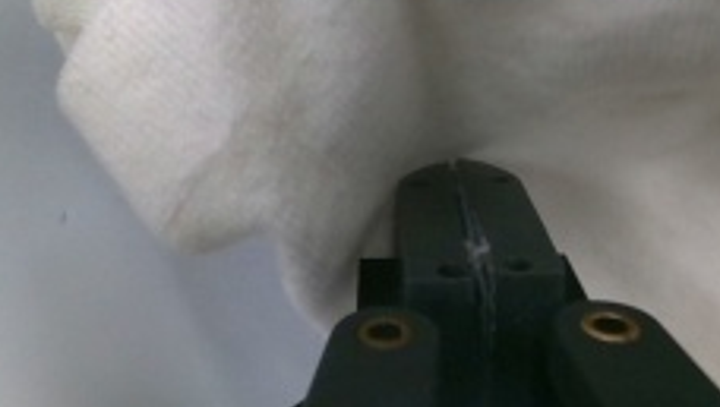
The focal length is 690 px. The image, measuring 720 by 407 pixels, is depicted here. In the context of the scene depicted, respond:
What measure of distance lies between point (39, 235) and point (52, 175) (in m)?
0.014

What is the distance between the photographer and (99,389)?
127 millimetres

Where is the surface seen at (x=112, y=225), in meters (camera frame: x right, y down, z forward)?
(-0.049, 0.004, 0.140)

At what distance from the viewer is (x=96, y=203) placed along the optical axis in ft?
0.471

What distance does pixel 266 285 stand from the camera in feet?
0.414

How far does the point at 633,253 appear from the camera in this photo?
0.306 feet

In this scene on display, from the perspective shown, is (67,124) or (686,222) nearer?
(686,222)

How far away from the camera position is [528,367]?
0.236ft

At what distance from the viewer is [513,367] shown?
2.84 inches

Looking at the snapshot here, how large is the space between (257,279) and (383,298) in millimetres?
53

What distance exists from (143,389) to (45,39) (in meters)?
0.092

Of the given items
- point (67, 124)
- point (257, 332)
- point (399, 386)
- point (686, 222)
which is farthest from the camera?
point (67, 124)

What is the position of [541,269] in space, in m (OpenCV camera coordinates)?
(0.019, 0.007, 0.071)

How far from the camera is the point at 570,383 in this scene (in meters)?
0.061

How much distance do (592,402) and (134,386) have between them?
3.61 inches

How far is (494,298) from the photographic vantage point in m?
0.071

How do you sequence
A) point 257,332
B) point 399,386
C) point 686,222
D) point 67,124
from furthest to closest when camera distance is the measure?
point 67,124 → point 257,332 → point 686,222 → point 399,386

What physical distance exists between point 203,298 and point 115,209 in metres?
0.029

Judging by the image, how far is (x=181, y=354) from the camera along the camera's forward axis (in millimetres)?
125

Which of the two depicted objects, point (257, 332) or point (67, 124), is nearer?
point (257, 332)

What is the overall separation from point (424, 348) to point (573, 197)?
4.4cm

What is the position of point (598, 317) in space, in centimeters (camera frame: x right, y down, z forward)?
(2.3, 1.1, 6.6)
